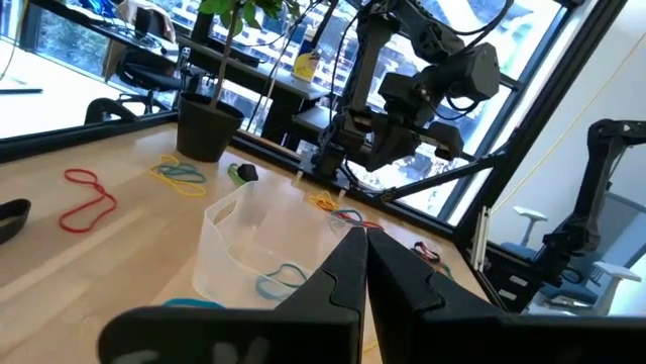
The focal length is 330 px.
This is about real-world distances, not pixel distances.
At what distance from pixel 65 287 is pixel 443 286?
31.3 cm

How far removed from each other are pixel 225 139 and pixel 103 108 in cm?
21.6

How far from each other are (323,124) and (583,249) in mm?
770

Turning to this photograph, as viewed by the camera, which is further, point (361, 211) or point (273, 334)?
point (361, 211)

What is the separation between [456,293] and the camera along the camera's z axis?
63 mm

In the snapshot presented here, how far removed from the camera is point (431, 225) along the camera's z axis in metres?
0.774

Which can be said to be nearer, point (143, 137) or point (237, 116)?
point (143, 137)

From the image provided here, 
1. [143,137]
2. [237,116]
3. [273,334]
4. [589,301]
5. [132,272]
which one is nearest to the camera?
[273,334]

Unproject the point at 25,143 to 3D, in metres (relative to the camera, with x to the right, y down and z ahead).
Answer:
(-0.360, -0.051, 0.388)

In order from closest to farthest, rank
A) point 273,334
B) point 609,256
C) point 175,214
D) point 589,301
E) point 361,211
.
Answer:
point 273,334, point 175,214, point 361,211, point 589,301, point 609,256

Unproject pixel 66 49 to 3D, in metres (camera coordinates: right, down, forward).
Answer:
(-2.670, -1.402, 3.323)

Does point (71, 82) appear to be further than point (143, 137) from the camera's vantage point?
Yes

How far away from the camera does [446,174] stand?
736mm

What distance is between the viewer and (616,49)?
2.437 metres

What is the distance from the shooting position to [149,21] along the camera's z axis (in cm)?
228.3

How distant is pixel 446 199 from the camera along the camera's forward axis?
9.457 feet

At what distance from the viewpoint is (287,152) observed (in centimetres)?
80.6

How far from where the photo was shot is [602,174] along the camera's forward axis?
0.673 metres

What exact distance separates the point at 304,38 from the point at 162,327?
4.897 feet

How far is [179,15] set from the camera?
276.1 centimetres

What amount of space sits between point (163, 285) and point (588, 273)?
3173 millimetres

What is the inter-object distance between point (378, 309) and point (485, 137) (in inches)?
133.37

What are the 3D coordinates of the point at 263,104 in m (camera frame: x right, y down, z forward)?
(-0.204, -0.266, 1.075)
